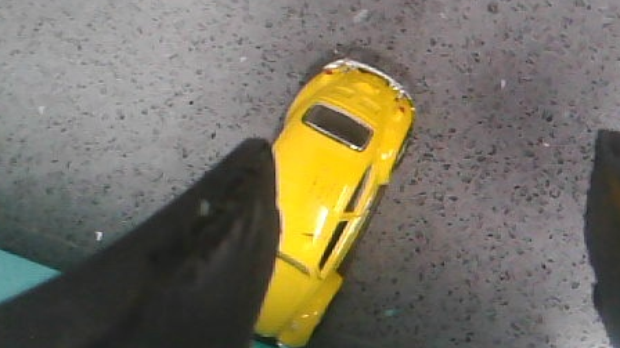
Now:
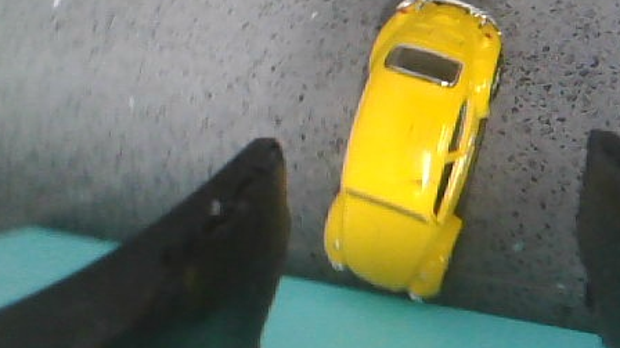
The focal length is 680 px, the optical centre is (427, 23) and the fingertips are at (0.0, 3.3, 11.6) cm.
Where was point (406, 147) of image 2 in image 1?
[305, 200]
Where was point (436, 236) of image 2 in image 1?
[315, 290]
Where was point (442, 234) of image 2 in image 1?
[321, 288]
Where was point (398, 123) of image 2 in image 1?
[303, 176]
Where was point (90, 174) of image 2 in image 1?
out of view
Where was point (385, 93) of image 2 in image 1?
[296, 145]
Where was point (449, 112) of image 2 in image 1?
[352, 174]
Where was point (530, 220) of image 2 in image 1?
[407, 288]
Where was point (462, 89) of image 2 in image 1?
[369, 154]
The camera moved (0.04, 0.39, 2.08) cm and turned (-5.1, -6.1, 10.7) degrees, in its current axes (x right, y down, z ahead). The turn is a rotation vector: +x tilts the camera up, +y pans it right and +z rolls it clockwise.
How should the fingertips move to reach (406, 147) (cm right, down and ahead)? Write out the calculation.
Match in image 1: (305, 200)
Lens distortion: small
Without the rotation = (305, 200) rotated by (5.1, 6.1, -10.7) degrees = (408, 148)
Parallax in x = 408 - 406 = 2 px, too small to triangulate
Estimated depth ≈ 22.1 cm
Right of the camera = (x - centre x) · depth / focal length = (406 - 427) · 22.1 / 680 = -0.7 cm
Down from the camera = (y - centre y) · depth / focal length = (147 - 23) · 22.1 / 680 = 4.0 cm
Offset = (right, down, depth) - fingertips = (-0.7, 4.0, 22.1) - (0.0, 3.3, 11.6) = (-0.7, 0.7, 10.5) cm
Would closing now pinch that exact spot? no
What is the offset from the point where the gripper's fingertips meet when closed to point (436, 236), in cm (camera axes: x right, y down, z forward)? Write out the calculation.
Match in image 1: (315, 290)
Lens distortion: small
Without the rotation = (315, 290) rotated by (5.1, 6.1, -10.7) degrees = (434, 230)
Parallax in y = 230 - 236 = -6 px, too small to triangulate
Estimated depth ≈ 22.9 cm
Right of the camera = (x - centre x) · depth / focal length = (436 - 427) · 22.9 / 680 = 0.3 cm
Down from the camera = (y - centre y) · depth / focal length = (236 - 23) · 22.9 / 680 = 7.2 cm
Offset = (right, down, depth) - fingertips = (0.3, 7.2, 22.9) - (0.0, 3.3, 11.6) = (0.3, 3.9, 11.3) cm
Would closing now pinch that exact spot? no
